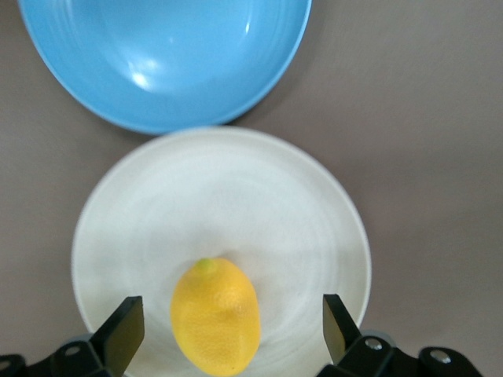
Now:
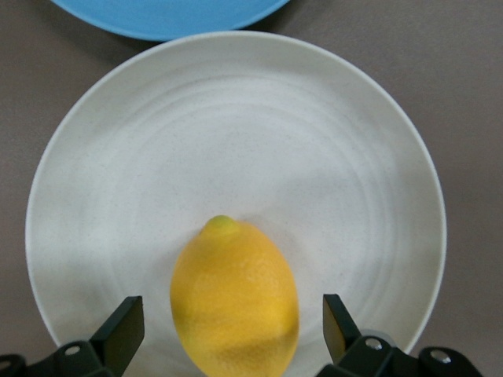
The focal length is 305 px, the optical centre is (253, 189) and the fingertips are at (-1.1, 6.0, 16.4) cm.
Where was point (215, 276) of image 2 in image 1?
[197, 303]
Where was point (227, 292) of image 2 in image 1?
[205, 314]
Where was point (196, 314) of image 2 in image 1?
[185, 327]
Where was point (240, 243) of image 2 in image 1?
[216, 280]
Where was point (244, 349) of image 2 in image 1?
[217, 351]
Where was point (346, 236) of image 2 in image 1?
[302, 266]
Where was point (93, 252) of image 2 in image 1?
[117, 274]
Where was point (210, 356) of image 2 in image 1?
[195, 354]
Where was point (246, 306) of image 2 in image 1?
[218, 323]
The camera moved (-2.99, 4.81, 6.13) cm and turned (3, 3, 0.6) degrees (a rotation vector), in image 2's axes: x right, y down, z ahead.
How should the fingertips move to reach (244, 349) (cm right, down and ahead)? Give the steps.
Same point in image 1: (217, 351)
Lens distortion: small
Corrected for the turn = (217, 351) rotated by (-3, -3, -0.6) degrees = (201, 374)
Shift in x = 201 - 244 = -43 px
Pixels from centre = 201 - 253 = -52 px
Depth = (focal length · move right - pixels from centre · move ahead) / shift = (305 · (-2.99) - (-52) · 6.13) / (-43) = (-911.95 - (-318.76)) / (-43) = -593.19 / (-43) = 13.8 cm
Right of the camera = (x - centre x) · depth / focal length = (244 - 253) · 13.8 / 305 = -0.4 cm
Down from the camera = (y - centre y) · depth / focal length = (349 - 189) · 13.8 / 305 = 7.2 cm
Offset = (right, down, depth) - fingertips = (-0.4, 7.2, 13.8) - (-1.1, 6.0, 16.4) = (0.7, 1.2, -2.6) cm
Between the fingers? maybe
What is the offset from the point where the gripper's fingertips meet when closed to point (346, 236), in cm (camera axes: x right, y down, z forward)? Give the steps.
Same point in image 1: (302, 266)
Lens distortion: small
Corrected for the turn = (302, 266) rotated by (-3, -3, -0.6) degrees = (287, 282)
Shift in x = 287 - 346 = -59 px
Pixels from centre = 287 - 253 = 34 px
Depth = (focal length · move right - pixels from centre · move ahead) / shift = (305 · (-2.99) - 34 · 6.13) / (-59) = (-911.95 - 208.42) / (-59) = -1120.37 / (-59) = 19.0 cm
Right of the camera = (x - centre x) · depth / focal length = (346 - 253) · 19.0 / 305 = 5.8 cm
Down from the camera = (y - centre y) · depth / focal length = (236 - 189) · 19.0 / 305 = 2.9 cm
Offset = (right, down, depth) - fingertips = (5.8, 2.9, 19.0) - (-1.1, 6.0, 16.4) = (6.9, -3.1, 2.6) cm
Between the fingers? no
